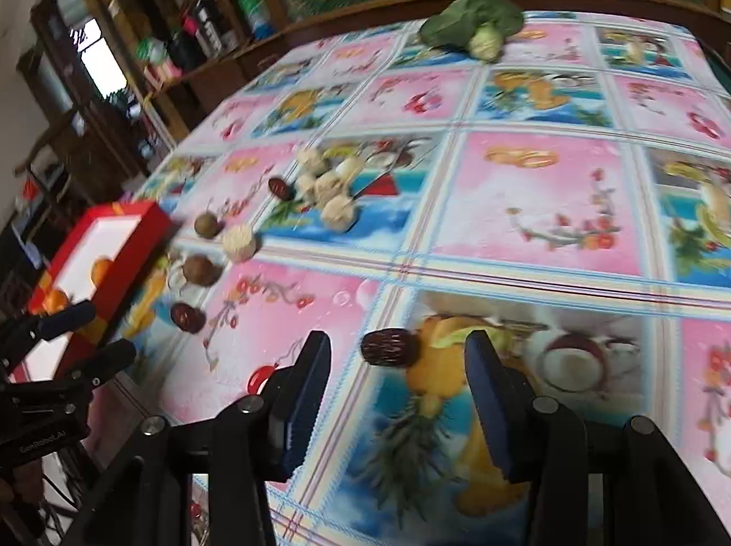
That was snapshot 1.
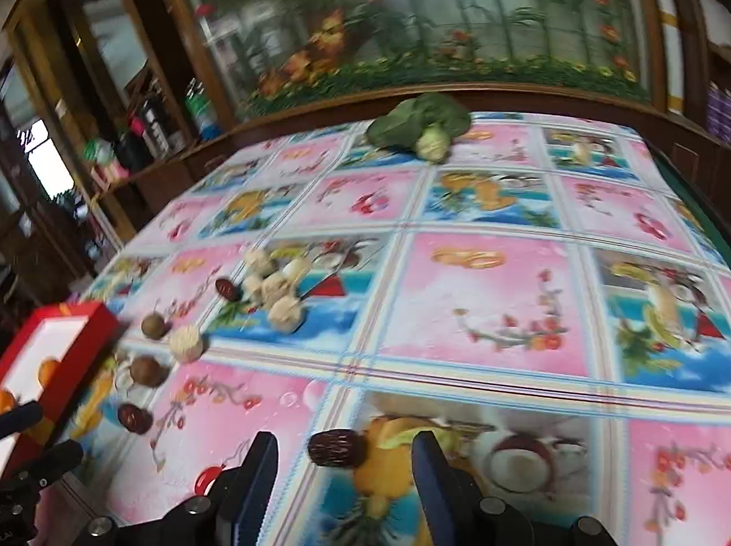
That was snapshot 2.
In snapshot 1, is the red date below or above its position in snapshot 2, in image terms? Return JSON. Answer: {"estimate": "above"}
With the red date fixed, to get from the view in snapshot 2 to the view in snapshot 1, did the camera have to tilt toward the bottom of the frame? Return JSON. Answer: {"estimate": "yes"}
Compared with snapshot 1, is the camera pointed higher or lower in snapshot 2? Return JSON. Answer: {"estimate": "higher"}
